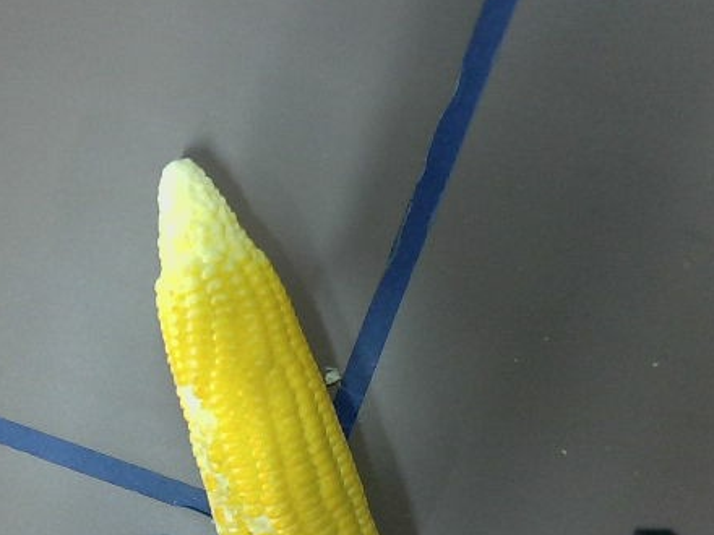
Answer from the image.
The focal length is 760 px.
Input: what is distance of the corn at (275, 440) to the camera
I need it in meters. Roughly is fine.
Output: 0.24 metres.
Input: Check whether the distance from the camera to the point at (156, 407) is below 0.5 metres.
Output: Yes.
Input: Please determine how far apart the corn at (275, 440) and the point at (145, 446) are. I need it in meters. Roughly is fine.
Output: 0.08 metres.
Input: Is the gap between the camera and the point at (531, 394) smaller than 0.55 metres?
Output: Yes.
